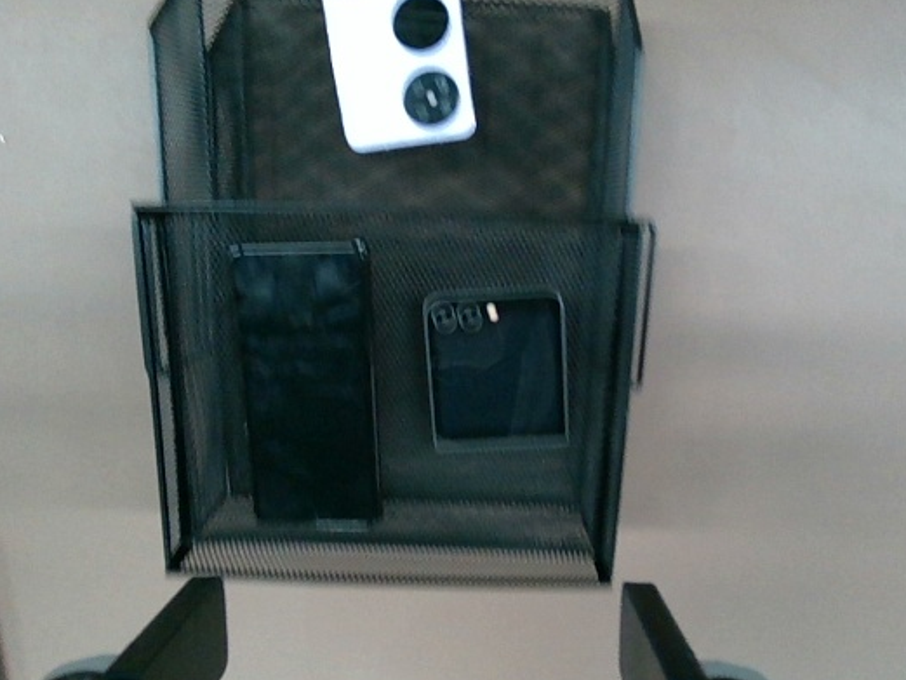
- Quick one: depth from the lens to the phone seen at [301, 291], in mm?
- About 344 mm from the camera.
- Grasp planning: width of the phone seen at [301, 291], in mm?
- About 68 mm across.
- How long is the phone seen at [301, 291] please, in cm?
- I'd put the phone seen at [301, 291] at 15.4 cm.
